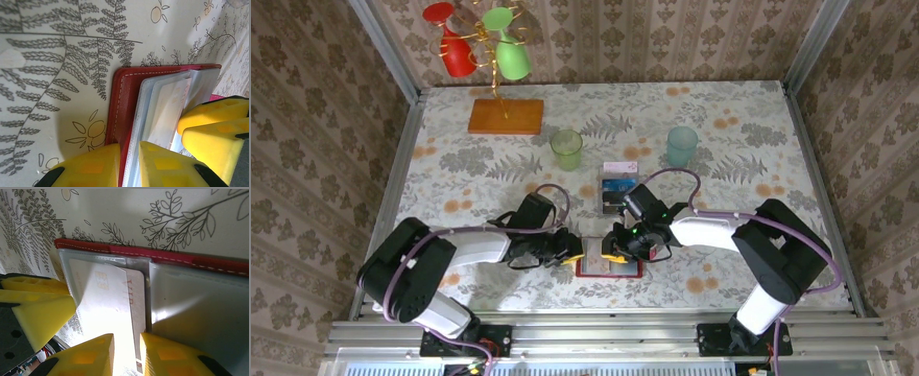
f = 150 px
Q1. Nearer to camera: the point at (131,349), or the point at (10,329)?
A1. Looking at the point at (131,349) and the point at (10,329), the camera sits closer to the point at (10,329).

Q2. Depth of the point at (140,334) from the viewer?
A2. The z-distance from the camera to the point at (140,334) is 88 millimetres.

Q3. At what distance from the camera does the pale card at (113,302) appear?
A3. The pale card at (113,302) has a depth from the camera of 99 millimetres.

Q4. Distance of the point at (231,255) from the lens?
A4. From where the picture was taken, the point at (231,255) is about 51 millimetres away.

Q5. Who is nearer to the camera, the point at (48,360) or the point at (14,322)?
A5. Comparing the point at (48,360) and the point at (14,322), the smaller distance from the camera belongs to the point at (48,360).

